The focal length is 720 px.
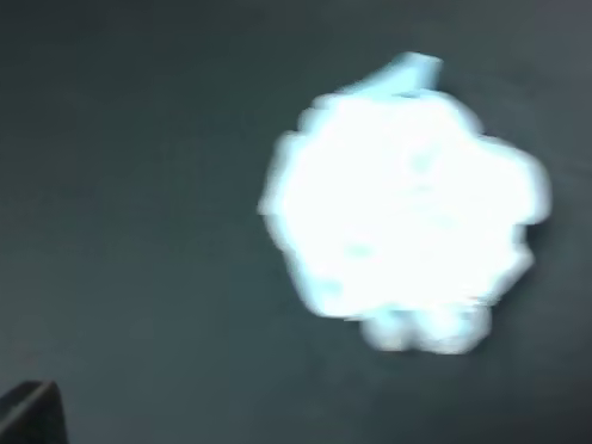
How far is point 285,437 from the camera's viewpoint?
16.50 inches

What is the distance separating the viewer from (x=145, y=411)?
0.41 metres

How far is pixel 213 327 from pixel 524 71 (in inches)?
10.47

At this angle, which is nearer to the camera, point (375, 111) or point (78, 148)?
point (375, 111)

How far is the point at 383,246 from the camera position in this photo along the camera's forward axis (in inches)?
14.11

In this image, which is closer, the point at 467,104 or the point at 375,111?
the point at 375,111

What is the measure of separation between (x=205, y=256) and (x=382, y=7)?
20.4 cm

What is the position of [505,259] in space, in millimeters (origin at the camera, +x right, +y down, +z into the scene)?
(113, 20, 392)

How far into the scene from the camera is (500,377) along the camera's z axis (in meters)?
0.44

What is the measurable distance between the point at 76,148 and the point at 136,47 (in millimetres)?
75

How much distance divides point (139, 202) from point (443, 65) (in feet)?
0.71

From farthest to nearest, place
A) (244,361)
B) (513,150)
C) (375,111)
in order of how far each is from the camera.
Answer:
(513,150)
(244,361)
(375,111)

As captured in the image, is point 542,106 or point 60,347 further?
point 542,106

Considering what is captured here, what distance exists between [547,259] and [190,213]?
8.95 inches

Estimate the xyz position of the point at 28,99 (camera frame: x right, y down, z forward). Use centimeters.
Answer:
(-16.1, -7.4, 44.5)

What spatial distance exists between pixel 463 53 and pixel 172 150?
0.20 metres

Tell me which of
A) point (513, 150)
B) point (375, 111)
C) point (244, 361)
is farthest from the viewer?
point (513, 150)

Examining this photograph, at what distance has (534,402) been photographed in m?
0.44

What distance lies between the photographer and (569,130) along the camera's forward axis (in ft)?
1.59

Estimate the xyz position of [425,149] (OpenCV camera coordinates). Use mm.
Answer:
(65, -36, 367)

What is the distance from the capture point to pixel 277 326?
1.423ft

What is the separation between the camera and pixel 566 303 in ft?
1.50

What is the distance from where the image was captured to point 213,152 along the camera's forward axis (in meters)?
0.45
